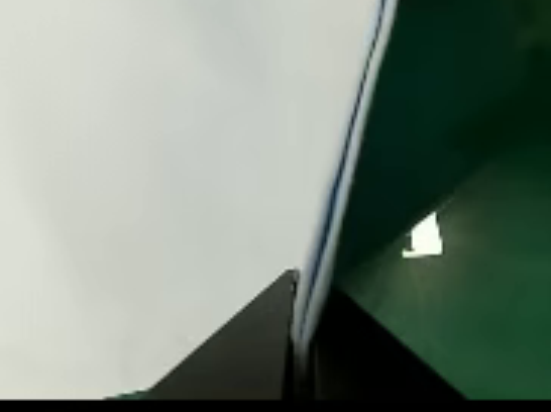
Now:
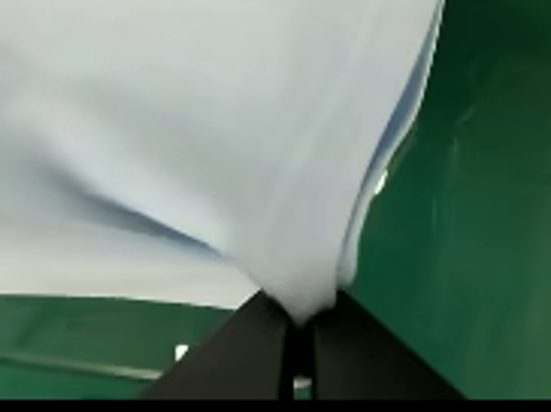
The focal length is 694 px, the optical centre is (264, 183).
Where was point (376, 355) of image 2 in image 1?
on the gripper
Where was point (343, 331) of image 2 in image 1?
on the gripper
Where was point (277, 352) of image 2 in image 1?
on the gripper
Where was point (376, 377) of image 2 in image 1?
on the gripper
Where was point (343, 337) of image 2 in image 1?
on the gripper
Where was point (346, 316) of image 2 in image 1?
on the gripper
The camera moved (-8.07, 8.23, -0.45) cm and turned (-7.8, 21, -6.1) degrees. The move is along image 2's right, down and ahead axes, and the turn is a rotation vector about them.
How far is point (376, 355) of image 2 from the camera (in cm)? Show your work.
In image 1: it moves with the camera, so can't triangulate
Depth by eye: about 11.8 cm
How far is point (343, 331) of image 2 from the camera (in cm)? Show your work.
In image 1: it moves with the camera, so can't triangulate
Depth by eye: about 12.9 cm
